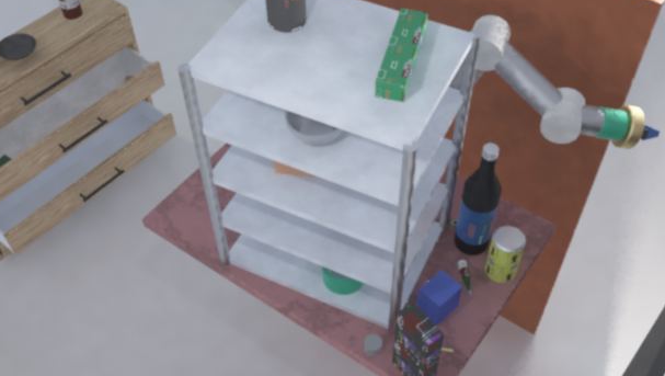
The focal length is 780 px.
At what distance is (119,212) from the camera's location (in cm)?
274.5

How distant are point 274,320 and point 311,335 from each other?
13.1 centimetres

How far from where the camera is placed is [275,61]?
1264mm

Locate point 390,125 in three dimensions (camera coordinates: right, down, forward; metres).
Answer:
(0.088, -0.094, 1.170)

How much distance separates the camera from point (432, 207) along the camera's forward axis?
5.172 feet

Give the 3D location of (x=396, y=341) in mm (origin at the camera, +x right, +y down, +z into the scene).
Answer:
(119, 288, 1448)

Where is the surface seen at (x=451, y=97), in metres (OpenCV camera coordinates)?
(0.216, -0.164, 1.399)

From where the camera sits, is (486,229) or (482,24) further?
(486,229)

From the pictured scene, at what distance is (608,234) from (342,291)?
141.7 cm

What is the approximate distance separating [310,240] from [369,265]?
0.426 feet

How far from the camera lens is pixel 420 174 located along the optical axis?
4.206 feet

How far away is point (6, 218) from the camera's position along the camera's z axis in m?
2.560

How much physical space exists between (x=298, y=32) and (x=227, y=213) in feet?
1.434

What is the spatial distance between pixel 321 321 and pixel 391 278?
0.662 feet

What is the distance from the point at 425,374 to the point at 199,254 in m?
0.567

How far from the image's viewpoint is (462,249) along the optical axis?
1.675 m

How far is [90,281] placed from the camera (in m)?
2.563

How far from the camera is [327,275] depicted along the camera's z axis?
1576 millimetres

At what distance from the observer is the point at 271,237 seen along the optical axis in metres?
1.534
